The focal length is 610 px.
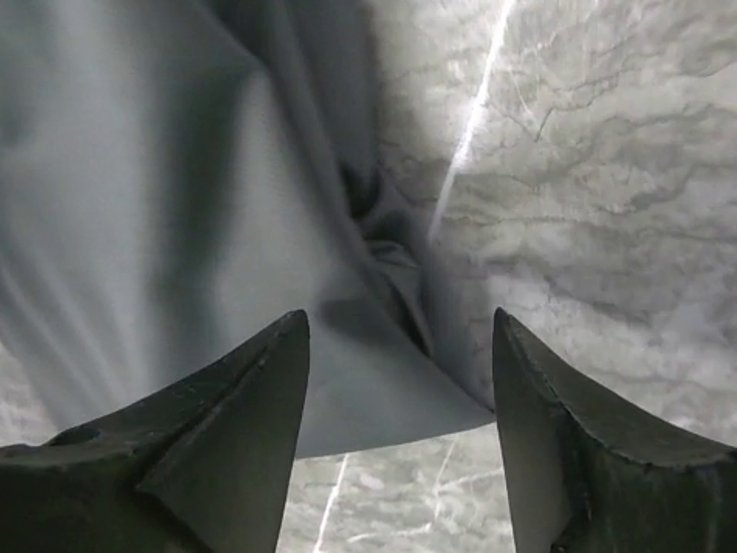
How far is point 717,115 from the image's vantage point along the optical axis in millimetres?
122

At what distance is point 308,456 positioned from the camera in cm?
20.2

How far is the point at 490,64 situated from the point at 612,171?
0.039m

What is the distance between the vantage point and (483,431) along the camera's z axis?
191 mm

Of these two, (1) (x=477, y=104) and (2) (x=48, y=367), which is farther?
(2) (x=48, y=367)

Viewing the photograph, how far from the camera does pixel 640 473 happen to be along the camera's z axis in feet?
0.154

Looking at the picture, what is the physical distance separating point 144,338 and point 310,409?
0.193ft

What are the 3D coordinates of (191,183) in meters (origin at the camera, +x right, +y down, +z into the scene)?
(-0.050, -0.026, 0.176)

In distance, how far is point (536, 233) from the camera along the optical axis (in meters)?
0.155

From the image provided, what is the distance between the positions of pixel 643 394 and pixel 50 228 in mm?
204

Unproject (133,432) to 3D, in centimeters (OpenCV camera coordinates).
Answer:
(-2.9, 2.0, 8.0)

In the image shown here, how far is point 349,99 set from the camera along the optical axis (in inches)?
6.41

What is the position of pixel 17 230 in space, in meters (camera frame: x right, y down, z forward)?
(-0.132, -0.018, 0.239)

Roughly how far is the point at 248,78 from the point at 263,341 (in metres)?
0.073

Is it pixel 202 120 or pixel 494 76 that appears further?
pixel 202 120

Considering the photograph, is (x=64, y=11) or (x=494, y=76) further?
(x=64, y=11)

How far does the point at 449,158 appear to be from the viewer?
159 millimetres

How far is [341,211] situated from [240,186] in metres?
0.029

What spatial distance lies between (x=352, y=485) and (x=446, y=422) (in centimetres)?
6.8

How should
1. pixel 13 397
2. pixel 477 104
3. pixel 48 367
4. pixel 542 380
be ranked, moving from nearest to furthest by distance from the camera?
pixel 542 380 → pixel 477 104 → pixel 48 367 → pixel 13 397

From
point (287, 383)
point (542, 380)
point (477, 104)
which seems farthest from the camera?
point (477, 104)

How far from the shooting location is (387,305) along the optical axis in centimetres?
17.5

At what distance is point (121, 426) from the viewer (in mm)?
83
